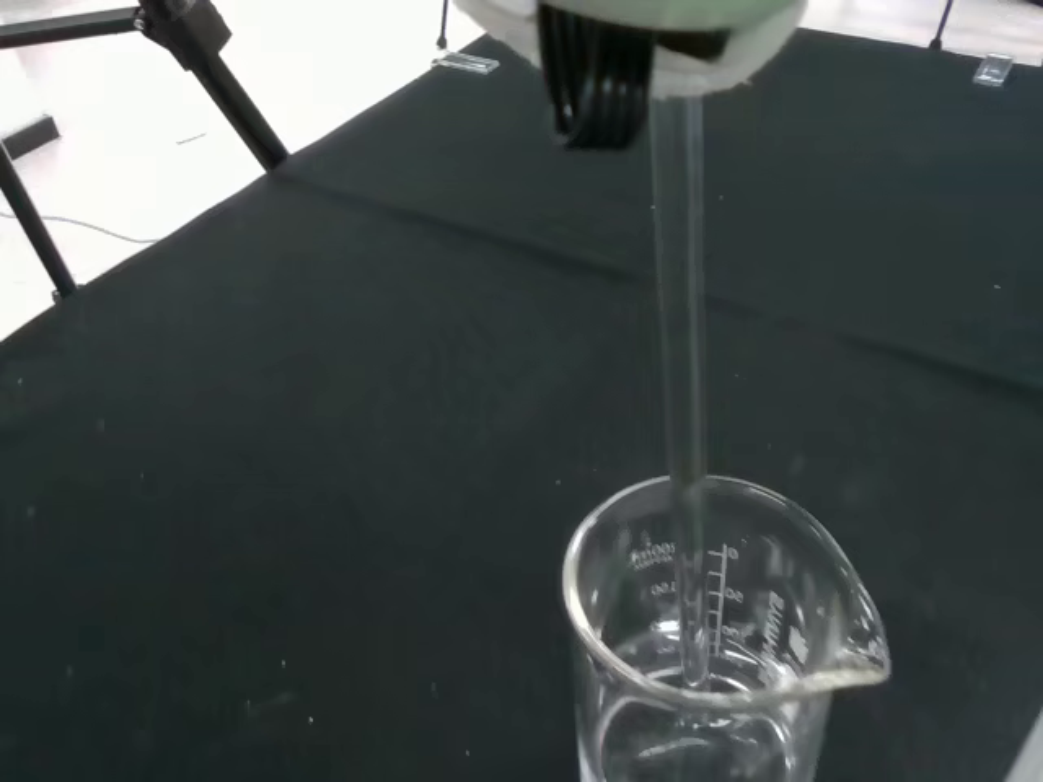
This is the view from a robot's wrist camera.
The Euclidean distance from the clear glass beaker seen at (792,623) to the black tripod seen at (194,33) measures 50.0 centimeters.
